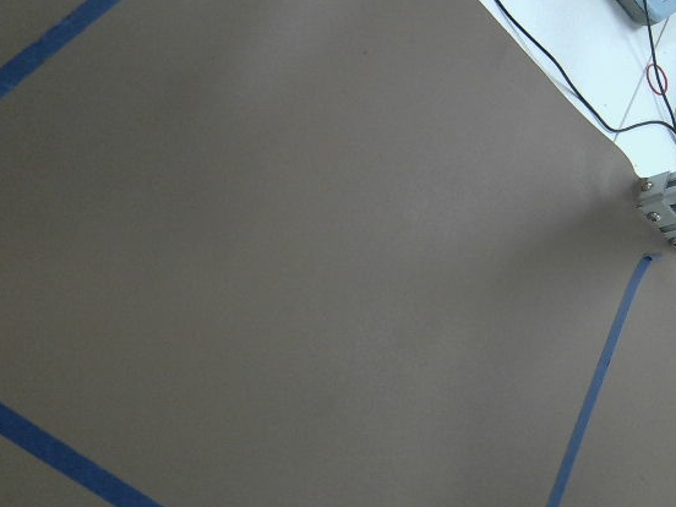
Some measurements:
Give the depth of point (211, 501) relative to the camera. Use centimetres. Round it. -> ~27 cm
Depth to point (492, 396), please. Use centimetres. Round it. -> ~36 cm
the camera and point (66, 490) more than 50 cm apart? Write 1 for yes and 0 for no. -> 0
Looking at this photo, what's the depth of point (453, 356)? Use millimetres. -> ~355 mm
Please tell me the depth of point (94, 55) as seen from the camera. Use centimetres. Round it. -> ~29 cm
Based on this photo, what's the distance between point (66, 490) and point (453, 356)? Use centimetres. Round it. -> ~22 cm
